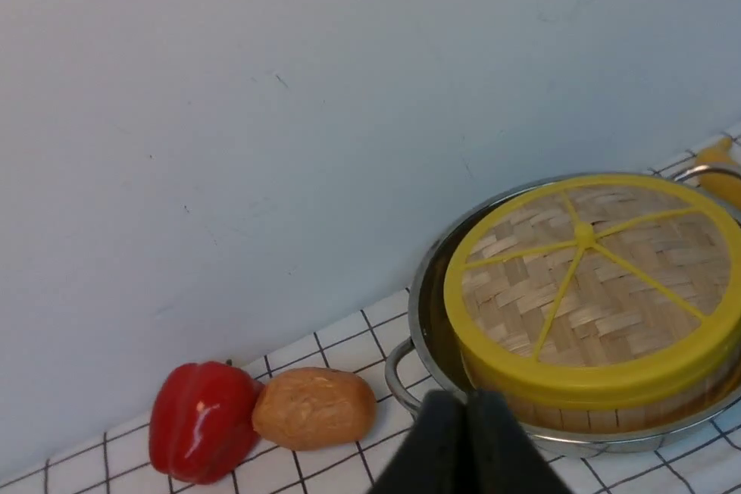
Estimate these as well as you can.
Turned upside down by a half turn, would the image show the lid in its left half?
Yes
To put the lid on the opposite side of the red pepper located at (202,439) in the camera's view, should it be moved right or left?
Left
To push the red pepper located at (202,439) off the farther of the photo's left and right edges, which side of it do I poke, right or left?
Left
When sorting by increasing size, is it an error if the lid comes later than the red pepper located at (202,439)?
No
